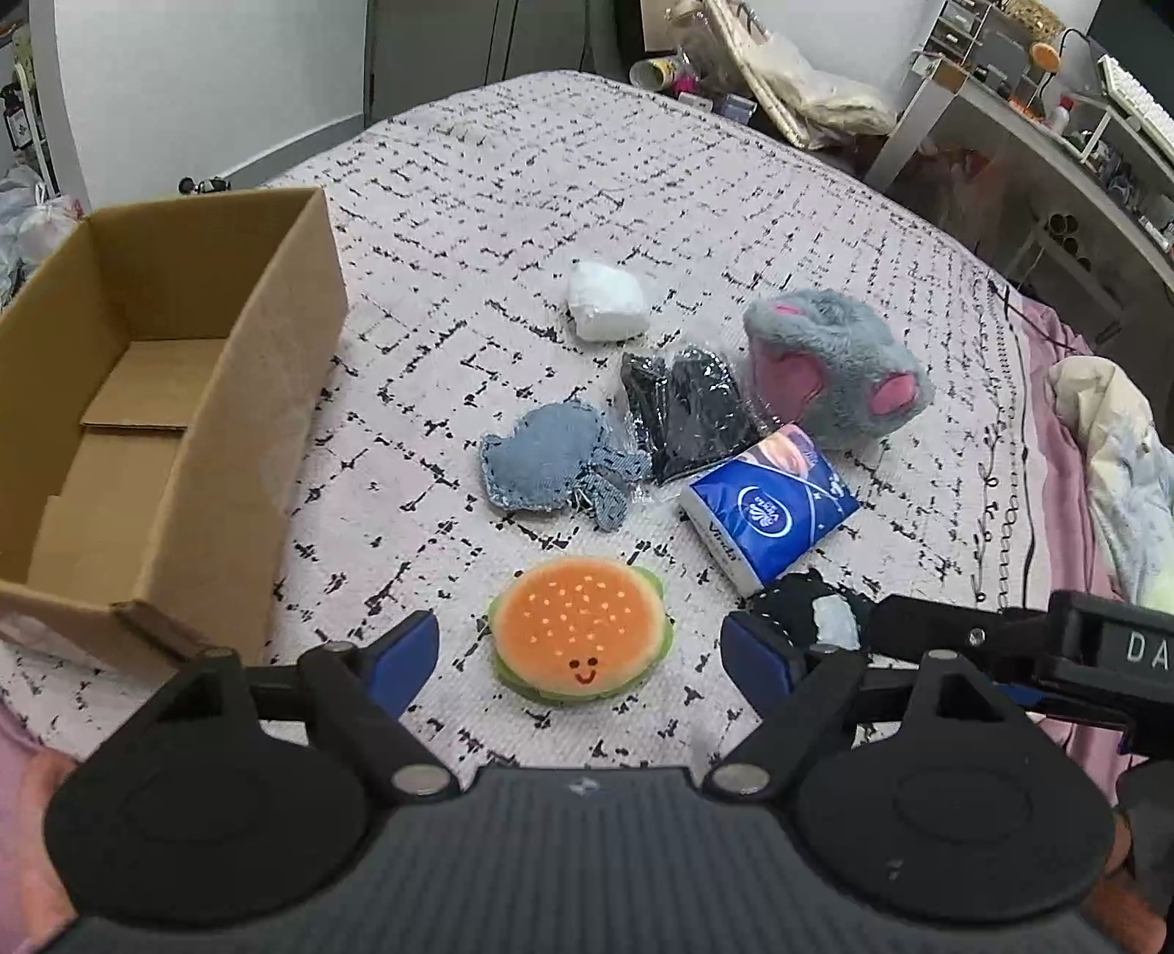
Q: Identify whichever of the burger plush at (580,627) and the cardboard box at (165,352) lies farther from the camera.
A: cardboard box
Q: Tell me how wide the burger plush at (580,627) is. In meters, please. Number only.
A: 0.059
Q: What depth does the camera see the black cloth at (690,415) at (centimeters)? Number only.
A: 23.9
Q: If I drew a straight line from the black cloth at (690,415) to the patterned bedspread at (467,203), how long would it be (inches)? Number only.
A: 9.9
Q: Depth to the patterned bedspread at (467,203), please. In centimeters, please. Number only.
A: 35.8
